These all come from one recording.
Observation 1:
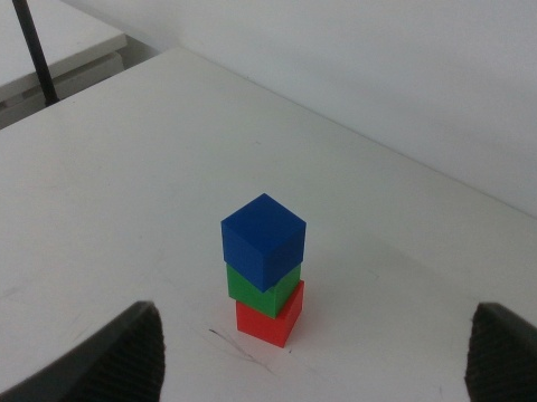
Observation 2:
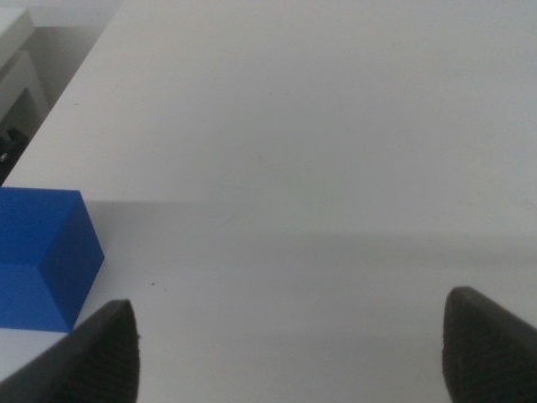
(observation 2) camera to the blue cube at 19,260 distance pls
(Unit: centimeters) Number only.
21.4
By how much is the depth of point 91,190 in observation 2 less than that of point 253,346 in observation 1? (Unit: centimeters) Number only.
16.4
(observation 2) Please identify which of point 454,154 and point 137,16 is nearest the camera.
point 454,154
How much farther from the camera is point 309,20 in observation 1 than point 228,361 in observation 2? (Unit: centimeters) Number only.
46.5
